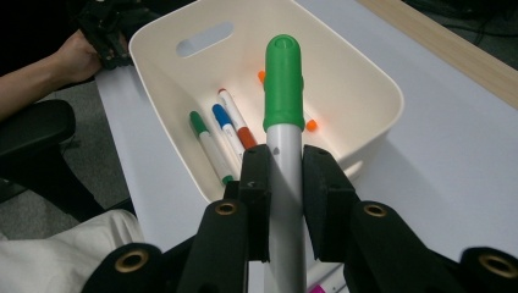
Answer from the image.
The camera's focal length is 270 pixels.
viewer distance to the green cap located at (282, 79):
114 mm.
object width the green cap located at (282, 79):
17 mm.
